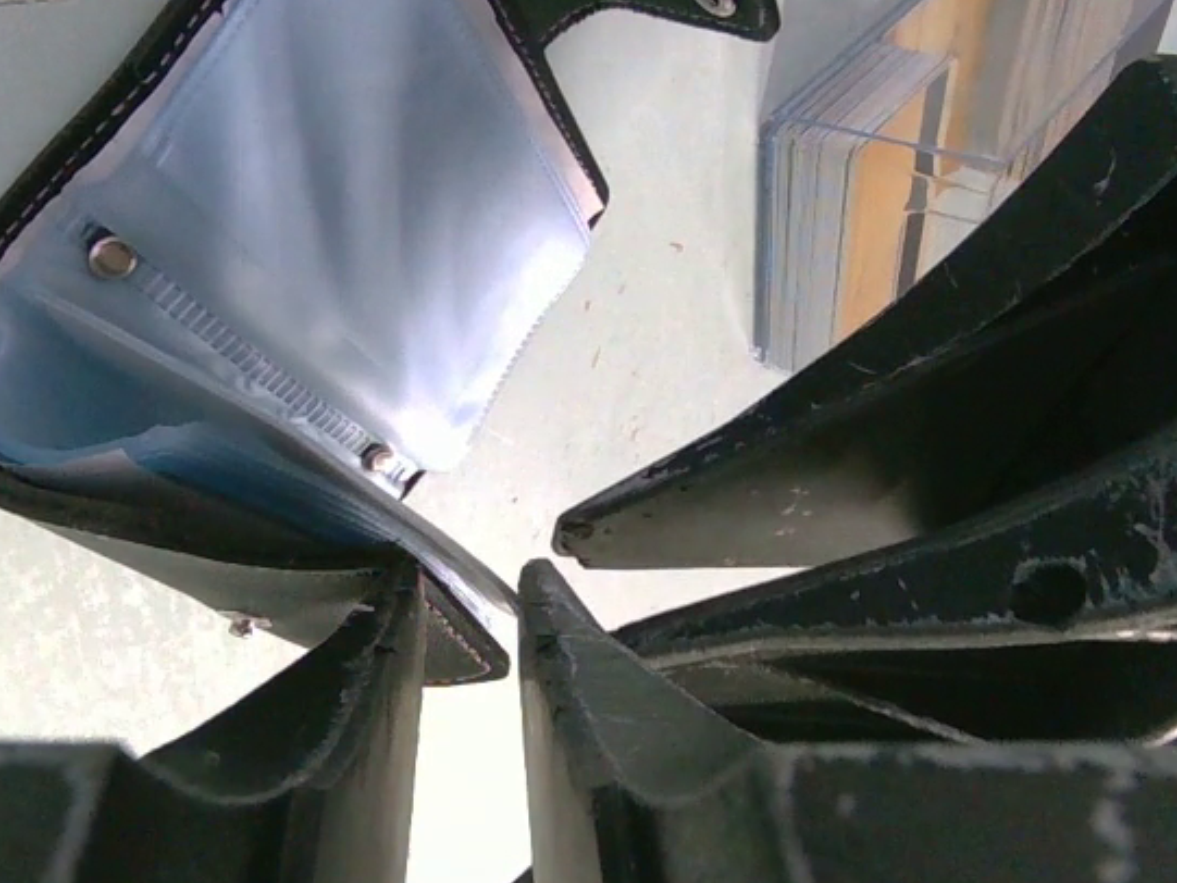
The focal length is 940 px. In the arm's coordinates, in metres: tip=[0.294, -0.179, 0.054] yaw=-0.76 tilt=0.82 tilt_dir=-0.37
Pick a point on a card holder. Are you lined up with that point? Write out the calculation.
Card holder: at (240, 301)
Going straight down, the gripper lands at: (464, 579)
Error right in the image ≈ -0.008 m
Error up in the image ≈ 0.038 m
Image right, in the arm's axes = (cos(yaw), sin(yaw)) = (cos(-0.76), sin(-0.76)) = (0.725, -0.689)
Image up, in the arm's axes = (-sin(yaw), cos(yaw)) = (0.689, 0.725)
Move = error right × image right + error up × image up = -0.008 × (0.725, -0.689) + 0.038 × (0.689, 0.725) = (0.020, 0.033) m
Goal = tip + move = (0.294, -0.179) + (0.020, 0.033) = (0.314, -0.146) m
Distance to move = √(0.020² + 0.033²) = 0.039 m
Lined up (within 0.02 m)? 0.039 ≥ 0.02, so no
